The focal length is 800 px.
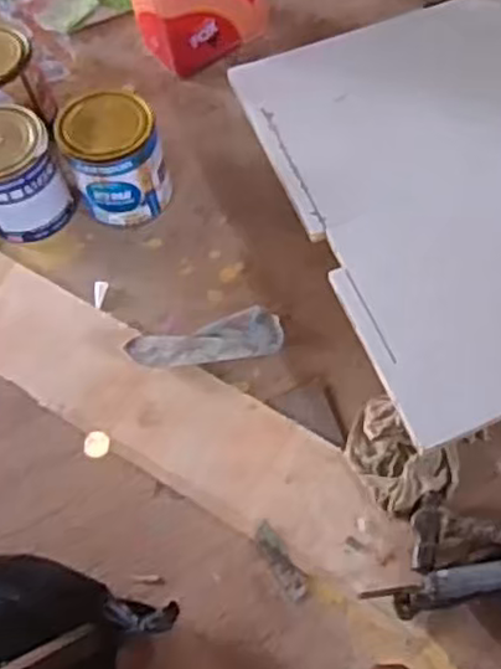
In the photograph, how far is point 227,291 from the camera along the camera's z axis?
3.209 feet

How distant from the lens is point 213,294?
0.978 metres

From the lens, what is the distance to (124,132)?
928 mm

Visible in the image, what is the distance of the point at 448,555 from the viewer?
78.3cm

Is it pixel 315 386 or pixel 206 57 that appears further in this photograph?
pixel 206 57

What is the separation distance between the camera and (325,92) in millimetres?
979

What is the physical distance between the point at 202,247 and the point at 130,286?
97 mm

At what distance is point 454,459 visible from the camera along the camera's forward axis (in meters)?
0.834

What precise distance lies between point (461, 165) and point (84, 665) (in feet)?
2.126

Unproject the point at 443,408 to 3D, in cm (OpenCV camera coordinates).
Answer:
(19.5, 7.4, 78.9)

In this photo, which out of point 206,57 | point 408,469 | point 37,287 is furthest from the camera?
point 206,57

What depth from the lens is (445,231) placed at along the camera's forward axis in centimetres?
87.3

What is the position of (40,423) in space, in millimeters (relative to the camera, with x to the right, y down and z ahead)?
(-217, 92, 909)

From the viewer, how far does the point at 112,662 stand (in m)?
0.800

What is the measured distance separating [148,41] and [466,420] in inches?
27.07

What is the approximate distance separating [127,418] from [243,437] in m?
0.129

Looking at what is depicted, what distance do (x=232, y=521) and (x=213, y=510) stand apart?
0.073 ft

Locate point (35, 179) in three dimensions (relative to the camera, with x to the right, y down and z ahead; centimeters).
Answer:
(-23.9, -17.9, 95.3)

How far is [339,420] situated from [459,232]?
24.8cm

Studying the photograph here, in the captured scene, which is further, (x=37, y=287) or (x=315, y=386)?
(x=37, y=287)

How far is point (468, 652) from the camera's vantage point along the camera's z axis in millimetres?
755

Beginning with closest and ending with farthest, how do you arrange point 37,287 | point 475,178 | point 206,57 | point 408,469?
point 408,469 < point 475,178 < point 37,287 < point 206,57

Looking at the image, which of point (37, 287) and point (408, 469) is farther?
point (37, 287)
